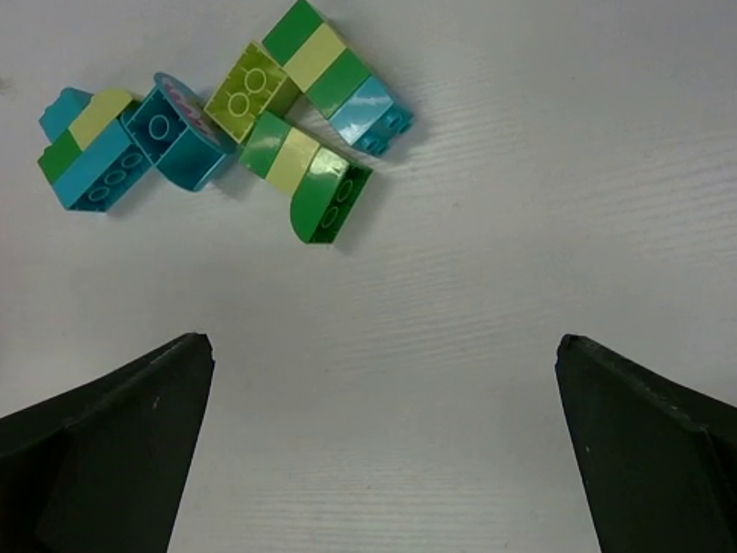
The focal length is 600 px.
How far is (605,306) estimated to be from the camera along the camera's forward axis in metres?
0.282

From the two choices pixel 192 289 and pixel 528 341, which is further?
pixel 192 289

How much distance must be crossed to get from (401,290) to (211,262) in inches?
4.72

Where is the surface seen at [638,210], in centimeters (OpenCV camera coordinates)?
(12.6, -3.1, 27.5)

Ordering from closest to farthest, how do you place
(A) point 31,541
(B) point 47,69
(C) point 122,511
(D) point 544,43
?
(A) point 31,541
(C) point 122,511
(D) point 544,43
(B) point 47,69

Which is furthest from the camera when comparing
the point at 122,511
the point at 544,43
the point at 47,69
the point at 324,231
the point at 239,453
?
the point at 47,69

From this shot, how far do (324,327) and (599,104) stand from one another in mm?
182

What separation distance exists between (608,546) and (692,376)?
0.186m

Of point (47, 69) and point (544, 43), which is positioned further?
point (47, 69)

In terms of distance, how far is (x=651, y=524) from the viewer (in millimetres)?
96

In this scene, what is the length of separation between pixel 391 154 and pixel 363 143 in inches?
1.01

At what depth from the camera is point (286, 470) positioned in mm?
348

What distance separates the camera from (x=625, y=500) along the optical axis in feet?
0.349

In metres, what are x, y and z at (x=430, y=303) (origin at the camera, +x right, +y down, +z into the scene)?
(0.033, 0.014, 0.313)

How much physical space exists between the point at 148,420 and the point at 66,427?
0.026 m

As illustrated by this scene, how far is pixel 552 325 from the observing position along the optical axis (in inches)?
11.48

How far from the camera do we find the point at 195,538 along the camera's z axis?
1.227 ft

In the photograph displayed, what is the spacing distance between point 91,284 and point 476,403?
0.258 meters

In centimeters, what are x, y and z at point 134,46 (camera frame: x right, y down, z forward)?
(-14.6, -14.4, 37.3)

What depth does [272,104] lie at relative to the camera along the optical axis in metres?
0.320

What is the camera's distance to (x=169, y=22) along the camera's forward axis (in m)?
0.362

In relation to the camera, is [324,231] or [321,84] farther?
[324,231]

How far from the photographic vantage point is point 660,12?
0.877ft
